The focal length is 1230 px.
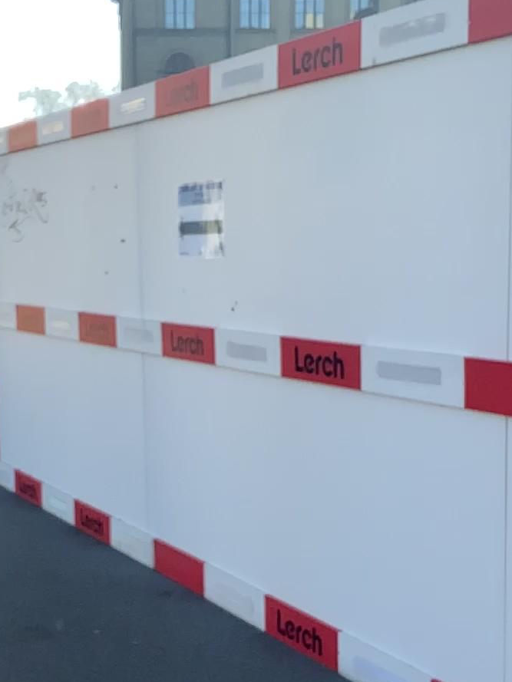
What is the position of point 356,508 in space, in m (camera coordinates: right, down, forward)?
(0.33, 0.55, 4.07)

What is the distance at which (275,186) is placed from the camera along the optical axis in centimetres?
442

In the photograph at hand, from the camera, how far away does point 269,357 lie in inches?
177

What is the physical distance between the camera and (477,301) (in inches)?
137

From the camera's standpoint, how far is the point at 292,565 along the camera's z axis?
4.43 m

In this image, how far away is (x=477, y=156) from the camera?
3.46m

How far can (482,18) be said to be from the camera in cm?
334

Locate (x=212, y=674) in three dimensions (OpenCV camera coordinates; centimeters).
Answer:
(-15, 113, 414)

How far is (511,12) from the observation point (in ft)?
10.7

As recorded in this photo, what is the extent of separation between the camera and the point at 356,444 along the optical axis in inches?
160

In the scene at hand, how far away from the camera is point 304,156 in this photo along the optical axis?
13.9 feet
